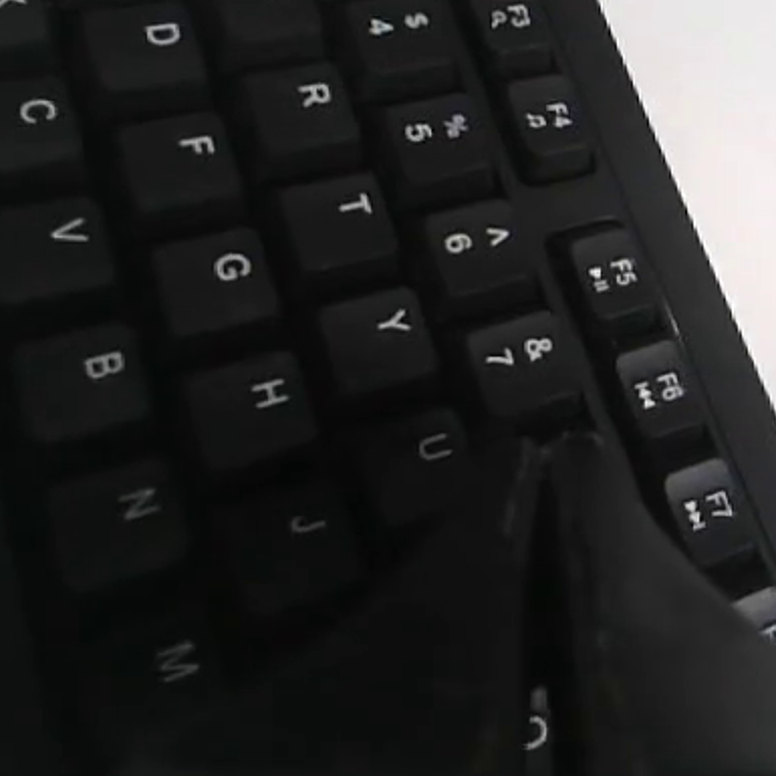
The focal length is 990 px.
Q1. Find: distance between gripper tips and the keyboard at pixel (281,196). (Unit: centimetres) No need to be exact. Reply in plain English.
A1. From the fingertips, the distance to the keyboard at pixel (281,196) comes to 6 cm.

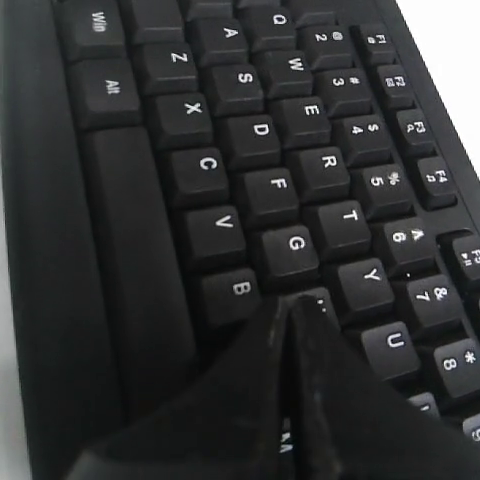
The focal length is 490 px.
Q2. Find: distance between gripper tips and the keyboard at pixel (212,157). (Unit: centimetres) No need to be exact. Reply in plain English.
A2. From the fingertips, the distance to the keyboard at pixel (212,157) comes to 6 cm.

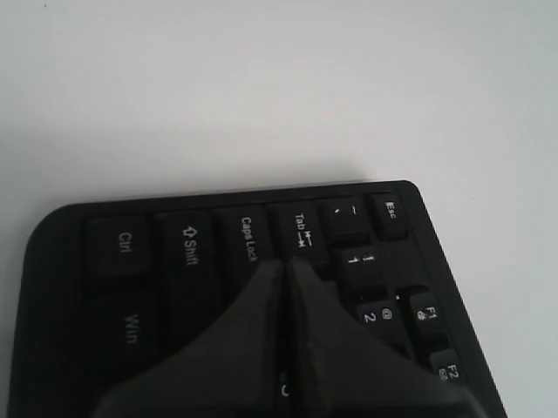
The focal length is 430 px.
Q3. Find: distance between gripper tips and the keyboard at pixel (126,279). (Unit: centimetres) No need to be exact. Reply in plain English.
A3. From the fingertips, the distance to the keyboard at pixel (126,279) comes to 5 cm.

